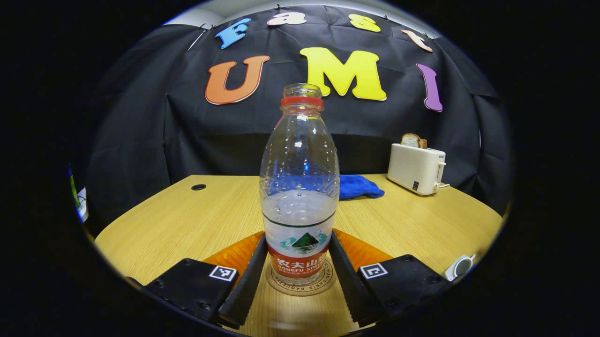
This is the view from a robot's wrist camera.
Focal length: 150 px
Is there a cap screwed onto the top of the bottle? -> No, the top of the bottle is open.
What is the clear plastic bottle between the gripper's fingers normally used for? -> It is normally used for holding a drink such as water.
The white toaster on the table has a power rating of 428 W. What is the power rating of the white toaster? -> The white toaster's power rating is 428 W.
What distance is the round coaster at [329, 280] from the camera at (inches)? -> 4.7 inches
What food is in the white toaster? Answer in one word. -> Bread
